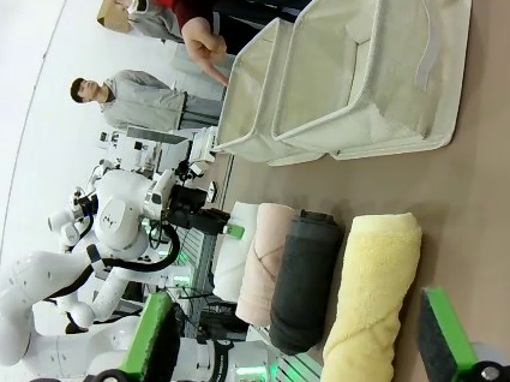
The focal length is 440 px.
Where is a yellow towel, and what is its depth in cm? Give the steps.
Position in the image: (383, 242)
Opposite edges: (339, 302), (397, 315)
Apparent size = sqrt((397 - 339)^2 + (315 - 302)^2) = 59 px
True size: about 6.5 cm
Distance from the camera = focal length * true size / apparent size = 440 * 6.5 / 59 = 48.5 cm
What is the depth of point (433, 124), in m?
0.468
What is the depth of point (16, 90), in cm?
362.9
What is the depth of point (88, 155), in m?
3.934
